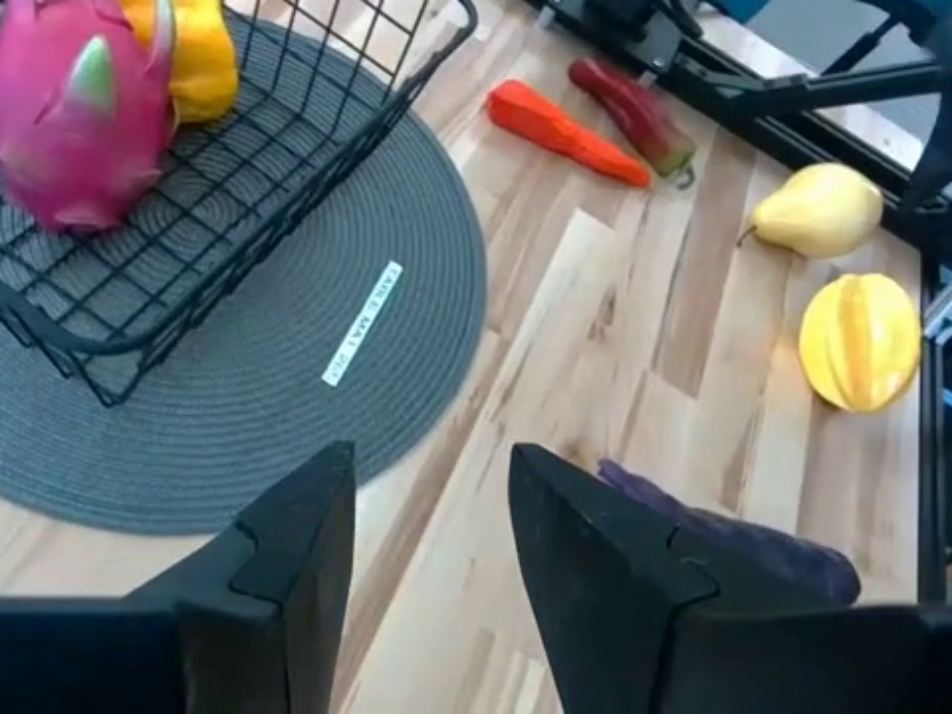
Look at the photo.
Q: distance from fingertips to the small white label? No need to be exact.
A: 292 millimetres.
